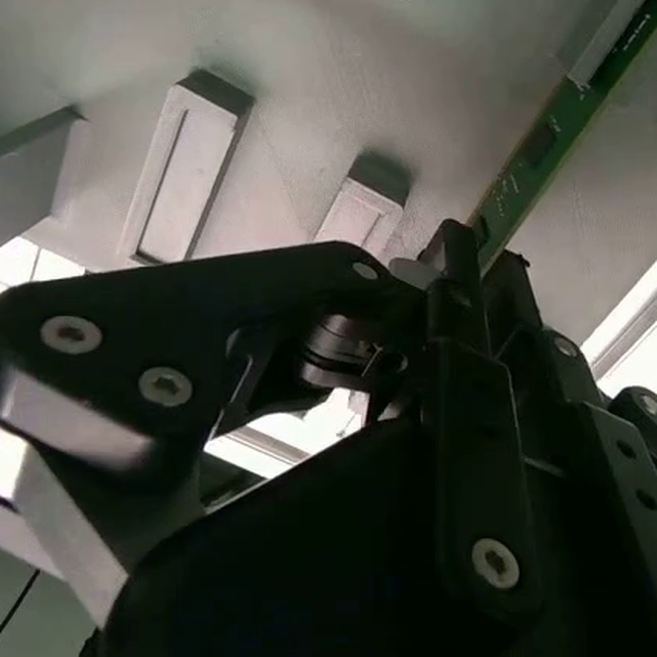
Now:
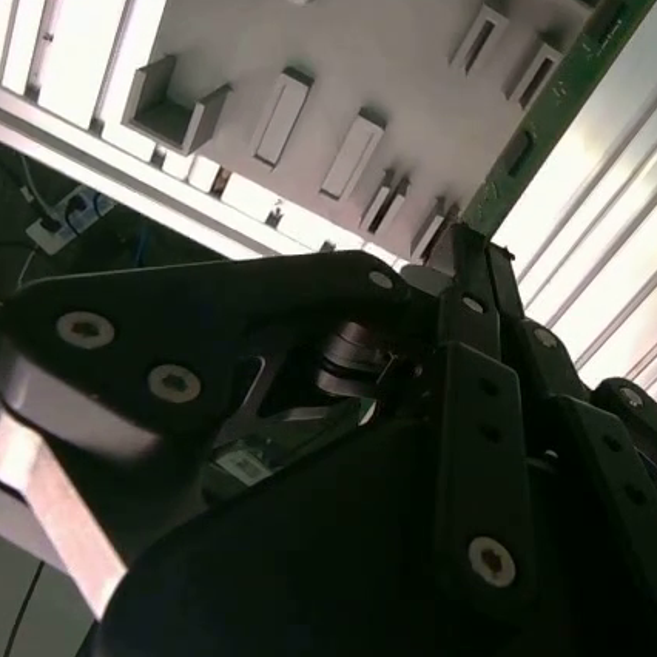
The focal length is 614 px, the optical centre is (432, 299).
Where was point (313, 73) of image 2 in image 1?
[249, 84]
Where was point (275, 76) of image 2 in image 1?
[164, 92]
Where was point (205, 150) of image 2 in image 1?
[39, 234]
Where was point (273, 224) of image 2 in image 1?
hidden
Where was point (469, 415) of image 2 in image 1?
on the gripper
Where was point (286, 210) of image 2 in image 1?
hidden
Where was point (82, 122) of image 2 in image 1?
out of view
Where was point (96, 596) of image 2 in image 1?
on the gripper
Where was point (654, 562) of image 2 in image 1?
on the gripper
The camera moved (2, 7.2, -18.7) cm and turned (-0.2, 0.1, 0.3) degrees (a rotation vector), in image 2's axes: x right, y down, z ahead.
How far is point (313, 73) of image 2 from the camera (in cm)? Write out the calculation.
In image 1: (249, 84)
Lens distortion: small
Without the rotation = (249, 84) rotated by (0.2, -0.1, -0.3) degrees = (246, 82)
Disparity in x = 246 - 313 = -67 px
Pixels from centre = 246 - 432 = -186 px
Depth = (focal length * move right - pixels from centre * move ahead) / disparity = (614 * 2 - (-186) * (-18.7)) / (-67) = (1228 - 3478.2) / (-67) = -2250.2 / (-67) = 33.6 cm
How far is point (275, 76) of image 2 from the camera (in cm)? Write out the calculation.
In image 1: (164, 92)
Lens distortion: small
Without the rotation = (164, 92) rotated by (0.2, -0.1, -0.3) degrees = (161, 91)
Disparity in x = 161 - 275 = -114 px
Pixels from centre = 161 - 432 = -271 px
Depth = (focal length * move right - pixels from centre * move ahead) / disparity = (614 * 2 - (-271) * (-18.7)) / (-114) = (1228 - 5067.7) / (-114) = -3839.7 / (-114) = 33.7 cm
